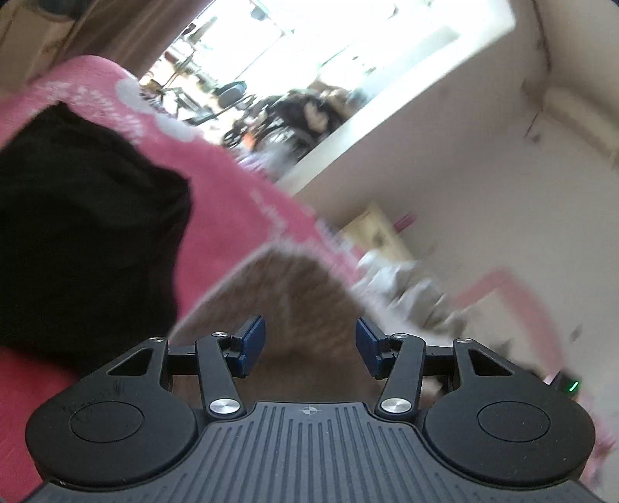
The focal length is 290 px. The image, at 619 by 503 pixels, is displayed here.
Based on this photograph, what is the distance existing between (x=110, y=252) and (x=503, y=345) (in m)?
1.612

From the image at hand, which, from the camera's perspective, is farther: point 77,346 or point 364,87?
point 364,87

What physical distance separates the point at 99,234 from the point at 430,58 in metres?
2.060

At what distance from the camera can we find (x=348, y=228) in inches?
71.01

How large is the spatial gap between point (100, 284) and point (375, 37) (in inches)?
125.49

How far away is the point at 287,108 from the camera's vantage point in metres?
1.752

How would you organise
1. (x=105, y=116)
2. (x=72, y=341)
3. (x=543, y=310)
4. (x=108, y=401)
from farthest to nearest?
(x=543, y=310), (x=105, y=116), (x=72, y=341), (x=108, y=401)

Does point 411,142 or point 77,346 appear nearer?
point 77,346

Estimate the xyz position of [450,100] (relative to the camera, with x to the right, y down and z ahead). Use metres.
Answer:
(0.870, -0.966, 1.466)

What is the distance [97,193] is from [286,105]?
1.807 m

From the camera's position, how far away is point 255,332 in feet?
0.385

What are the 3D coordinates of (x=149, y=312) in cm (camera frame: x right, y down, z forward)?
(-12.5, 4.4, 19.7)

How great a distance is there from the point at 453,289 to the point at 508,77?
1.556 m

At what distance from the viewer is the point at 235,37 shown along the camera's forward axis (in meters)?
2.047

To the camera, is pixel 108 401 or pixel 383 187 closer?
pixel 108 401

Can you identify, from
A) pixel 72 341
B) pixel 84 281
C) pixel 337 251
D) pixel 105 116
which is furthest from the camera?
pixel 337 251

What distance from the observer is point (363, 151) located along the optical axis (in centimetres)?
161.6

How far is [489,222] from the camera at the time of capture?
1568 mm

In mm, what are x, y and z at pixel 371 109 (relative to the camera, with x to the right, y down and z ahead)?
(378, -903, 1608)

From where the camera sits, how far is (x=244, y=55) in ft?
7.268

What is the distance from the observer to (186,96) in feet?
3.888

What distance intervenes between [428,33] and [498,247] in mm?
1843

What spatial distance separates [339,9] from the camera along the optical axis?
82.36 inches
